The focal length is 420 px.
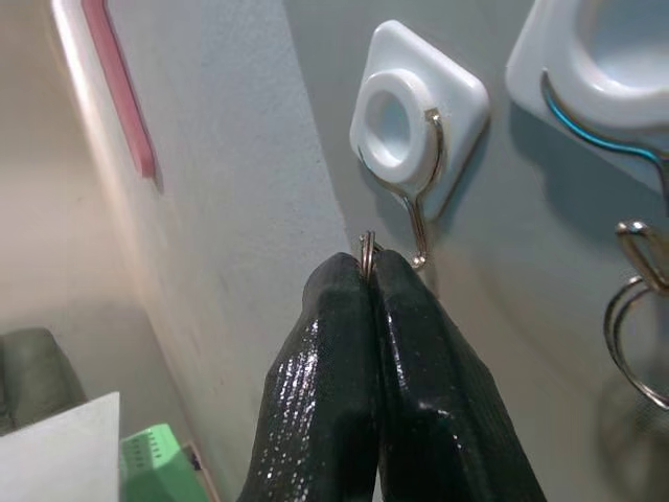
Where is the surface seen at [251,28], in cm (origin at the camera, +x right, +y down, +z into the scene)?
(-3.6, -9.7, 18.6)

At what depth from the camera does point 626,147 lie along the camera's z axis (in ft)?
0.215

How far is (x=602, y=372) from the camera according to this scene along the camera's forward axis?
0.275 feet

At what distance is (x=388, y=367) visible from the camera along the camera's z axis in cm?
6.5

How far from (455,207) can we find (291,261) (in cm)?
13.6

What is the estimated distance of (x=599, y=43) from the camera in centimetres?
6.4

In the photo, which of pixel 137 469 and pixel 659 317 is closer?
pixel 659 317

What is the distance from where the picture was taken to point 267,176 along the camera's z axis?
8.84 inches

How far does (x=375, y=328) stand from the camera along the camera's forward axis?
0.073 m

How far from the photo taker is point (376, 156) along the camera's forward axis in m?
0.118

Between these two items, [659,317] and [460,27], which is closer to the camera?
[659,317]

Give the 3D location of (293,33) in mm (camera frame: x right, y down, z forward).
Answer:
(-15, -80, 157)

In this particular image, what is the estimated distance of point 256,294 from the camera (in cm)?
31.6

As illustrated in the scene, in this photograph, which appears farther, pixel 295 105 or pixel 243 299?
pixel 243 299

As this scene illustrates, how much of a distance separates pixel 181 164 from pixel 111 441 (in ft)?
2.232

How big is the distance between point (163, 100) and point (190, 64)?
0.109 m

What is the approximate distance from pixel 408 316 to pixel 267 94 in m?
0.153
